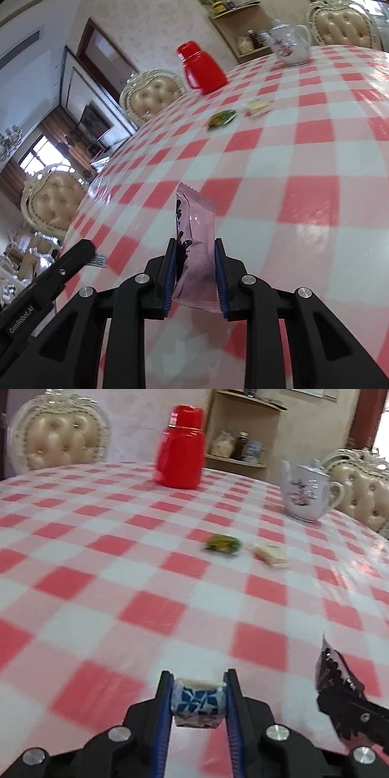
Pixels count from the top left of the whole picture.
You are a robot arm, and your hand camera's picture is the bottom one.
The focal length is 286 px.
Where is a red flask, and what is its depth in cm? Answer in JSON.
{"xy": [181, 445], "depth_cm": 64.3}
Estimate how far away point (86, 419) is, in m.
1.101
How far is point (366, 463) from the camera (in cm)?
119.4
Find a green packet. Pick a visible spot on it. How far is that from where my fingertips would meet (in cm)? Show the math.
Where the fingertips would meet: at (200, 683), depth ~ 13.1 cm
Green packet: at (223, 545), depth ~ 41.7 cm
Ahead = object depth - fingertip depth = 41.7 - 13.1 = 28.6 cm
Right of the fingertips ~ 3.5 cm
Down from the fingertips ~ -13.0 cm
Straight-line distance = sqrt(ahead**2 + right**2 + down**2) = sqrt(28.6**2 + 3.5**2 + (-13.0)**2) = 31.6 cm
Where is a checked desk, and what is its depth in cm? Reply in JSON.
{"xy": [61, 582], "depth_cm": 29.0}
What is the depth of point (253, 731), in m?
0.080
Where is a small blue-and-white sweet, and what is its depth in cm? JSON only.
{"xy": [196, 705], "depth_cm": 10.7}
